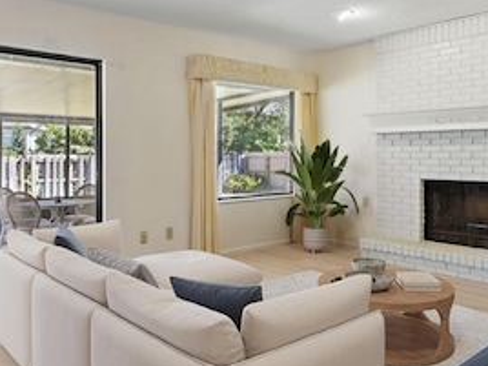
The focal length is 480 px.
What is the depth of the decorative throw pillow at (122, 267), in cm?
239.6
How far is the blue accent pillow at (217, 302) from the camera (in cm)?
178.0
